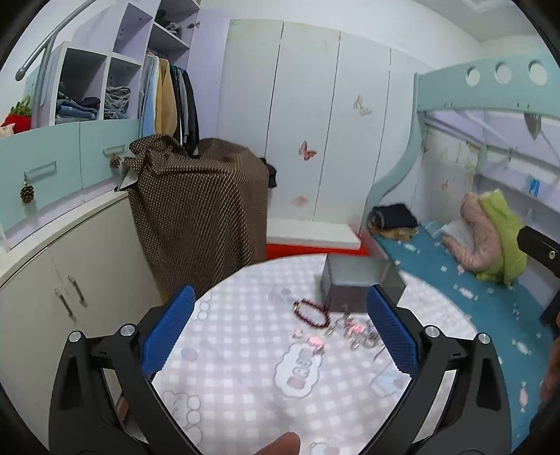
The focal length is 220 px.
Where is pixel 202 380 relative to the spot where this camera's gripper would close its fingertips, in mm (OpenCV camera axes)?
(-99, 163, 76)

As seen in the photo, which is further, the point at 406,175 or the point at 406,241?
the point at 406,175

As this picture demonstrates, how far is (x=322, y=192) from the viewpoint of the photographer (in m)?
1.477

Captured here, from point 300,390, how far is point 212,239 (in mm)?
621

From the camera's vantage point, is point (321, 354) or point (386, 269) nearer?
point (321, 354)

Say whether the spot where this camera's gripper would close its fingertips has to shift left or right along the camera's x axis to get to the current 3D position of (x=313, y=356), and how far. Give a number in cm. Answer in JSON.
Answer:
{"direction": "right", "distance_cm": 4.8}

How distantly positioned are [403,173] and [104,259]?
1.795 m

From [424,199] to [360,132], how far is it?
2.544 feet

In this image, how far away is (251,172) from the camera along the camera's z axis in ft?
2.825

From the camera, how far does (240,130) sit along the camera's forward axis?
4.278 feet

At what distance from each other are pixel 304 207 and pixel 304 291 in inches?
45.56

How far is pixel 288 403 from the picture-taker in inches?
7.60

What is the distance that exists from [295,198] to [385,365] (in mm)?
1319

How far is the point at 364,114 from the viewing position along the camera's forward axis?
4.090 ft

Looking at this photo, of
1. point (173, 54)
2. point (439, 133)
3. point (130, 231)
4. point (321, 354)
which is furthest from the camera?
point (439, 133)

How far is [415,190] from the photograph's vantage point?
1.433m

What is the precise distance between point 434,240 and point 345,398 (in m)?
1.550

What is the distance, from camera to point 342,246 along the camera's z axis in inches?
50.65

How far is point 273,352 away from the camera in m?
0.266

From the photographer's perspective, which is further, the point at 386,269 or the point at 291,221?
the point at 291,221

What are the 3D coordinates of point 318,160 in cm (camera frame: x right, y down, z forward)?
(25.6, -43.3, 138.8)

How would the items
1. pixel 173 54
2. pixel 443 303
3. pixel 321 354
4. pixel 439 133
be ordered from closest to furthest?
pixel 321 354
pixel 443 303
pixel 173 54
pixel 439 133

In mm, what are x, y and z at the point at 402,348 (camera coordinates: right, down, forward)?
(48, 49, 65)

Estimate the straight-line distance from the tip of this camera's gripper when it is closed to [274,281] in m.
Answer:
0.297

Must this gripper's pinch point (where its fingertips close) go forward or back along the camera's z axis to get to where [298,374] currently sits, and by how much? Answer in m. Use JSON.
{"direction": "forward", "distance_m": 0.104}

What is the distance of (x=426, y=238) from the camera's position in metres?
1.330

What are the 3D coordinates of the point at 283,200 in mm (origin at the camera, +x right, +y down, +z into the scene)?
(19, -172, 1503)
